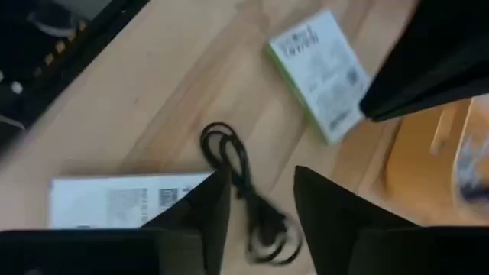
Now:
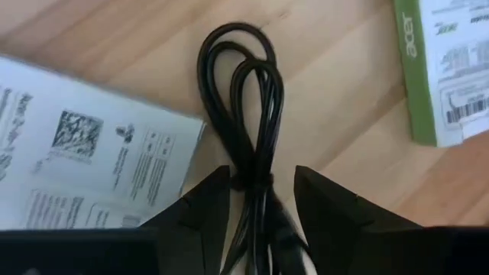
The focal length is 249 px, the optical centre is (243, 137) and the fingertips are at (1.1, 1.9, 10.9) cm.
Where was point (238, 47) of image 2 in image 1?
[217, 132]
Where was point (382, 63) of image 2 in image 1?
[292, 109]
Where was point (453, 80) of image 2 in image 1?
[325, 109]
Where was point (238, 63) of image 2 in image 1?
[220, 139]
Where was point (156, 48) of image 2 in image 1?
[182, 147]
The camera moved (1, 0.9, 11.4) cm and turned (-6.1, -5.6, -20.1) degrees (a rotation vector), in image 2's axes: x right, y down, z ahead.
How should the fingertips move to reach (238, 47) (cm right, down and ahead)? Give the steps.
Match in image 1: (217, 132)
Lens distortion: small
Without the rotation = (217, 132) rotated by (6.1, 5.6, 20.1) degrees = (249, 101)
Parallax in y = 101 - 47 = 54 px
Pixels from centre = 101 - 137 = -36 px
Depth = (focal length * move down - pixels from centre * move ahead) / parallax = (249 * 0.9 - (-36) * 11.4) / 54 = (224.1 - (-410.4)) / 54 = 634.5 / 54 = 11.8 cm
Right of the camera = (x - centre x) * depth / focal length = (238 - 243) * 11.8 / 249 = -0.2 cm
Down from the camera = (y - centre y) * depth / focal length = (47 - 137) * 11.8 / 249 = -4.3 cm
Offset = (right, down, depth) - fingertips = (-0.2, -4.3, 11.8) - (1.1, 1.9, 10.9) = (-1.3, -6.2, 0.9) cm
Between the fingers? no
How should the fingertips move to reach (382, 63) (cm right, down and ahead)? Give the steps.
Match in image 1: (292, 109)
Lens distortion: small
Without the rotation = (292, 109) rotated by (6.1, 5.6, 20.1) degrees = (330, 105)
Parallax in x = 330 - 382 = -52 px
Pixels from centre = 330 - 243 = 87 px
Depth = (focal length * move right - pixels from centre * move ahead) / parallax = (249 * 1 - 87 * 11.4) / (-52) = (249 - 991.8) / (-52) = -742.8 / (-52) = 14.3 cm
Right of the camera = (x - centre x) * depth / focal length = (382 - 243) * 14.3 / 249 = 8.0 cm
Down from the camera = (y - centre y) * depth / focal length = (63 - 137) * 14.3 / 249 = -4.2 cm
Offset = (right, down, depth) - fingertips = (8.0, -4.2, 14.3) - (1.1, 1.9, 10.9) = (6.9, -6.1, 3.4) cm
Between the fingers? no
